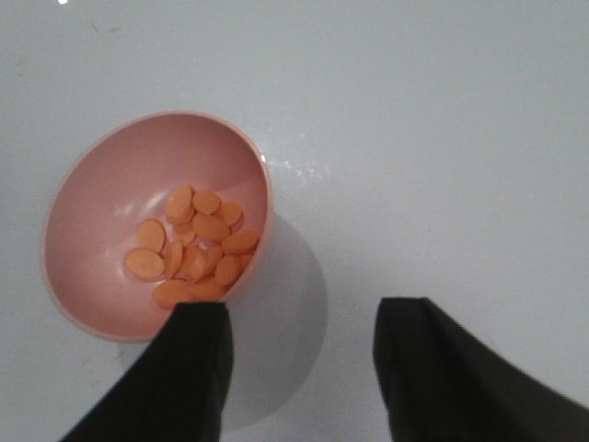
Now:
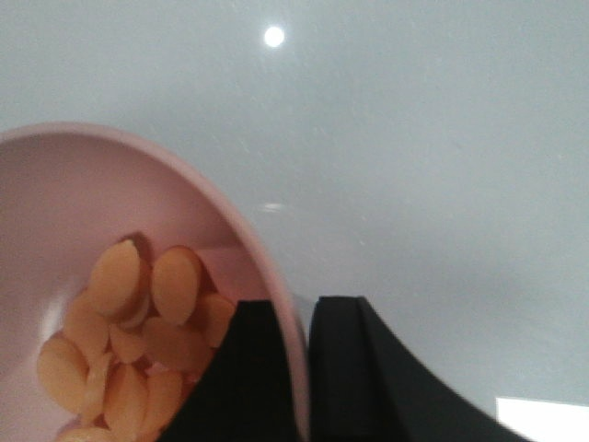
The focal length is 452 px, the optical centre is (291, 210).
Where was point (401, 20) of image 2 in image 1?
[318, 51]
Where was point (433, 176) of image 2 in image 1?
[330, 119]
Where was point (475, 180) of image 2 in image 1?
[351, 120]
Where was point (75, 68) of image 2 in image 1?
[138, 71]
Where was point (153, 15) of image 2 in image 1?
[188, 47]
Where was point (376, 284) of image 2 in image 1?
[298, 171]
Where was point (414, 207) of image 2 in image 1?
[320, 134]
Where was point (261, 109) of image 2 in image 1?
[243, 90]
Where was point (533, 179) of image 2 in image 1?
[378, 119]
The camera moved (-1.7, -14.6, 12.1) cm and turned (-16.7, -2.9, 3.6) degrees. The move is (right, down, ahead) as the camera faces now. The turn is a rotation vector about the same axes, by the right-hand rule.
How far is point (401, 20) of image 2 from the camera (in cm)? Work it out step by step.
In image 1: (318, 51)
Lens distortion: small
With the camera's turn undone = (318, 51) rotated by (16.7, 2.9, -3.6) degrees = (331, -123)
Shift in y = -123 - 20 = -143 px
Pixels from centre = -123 - 210 = -333 px
Depth = (focal length × move down - pixels from centre × move ahead) / shift = (452 × (-14.6) - (-333) × 12.1) / (-143) = (-6599.2 - (-4029.3)) / (-143) = -2569.9 / (-143) = 18.0 cm
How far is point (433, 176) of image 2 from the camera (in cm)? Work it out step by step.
In image 1: (330, 119)
Lens distortion: small
With the camera's turn undone = (330, 119) rotated by (16.7, 2.9, -3.6) degrees = (348, -36)
Shift in y = -36 - 176 = -212 px
Pixels from centre = -36 - 210 = -246 px
Depth = (focal length × move down - pixels from centre × move ahead) / shift = (452 × (-14.6) - (-246) × 12.1) / (-212) = (-6599.2 - (-2976.6)) / (-212) = -3622.6 / (-212) = 17.1 cm
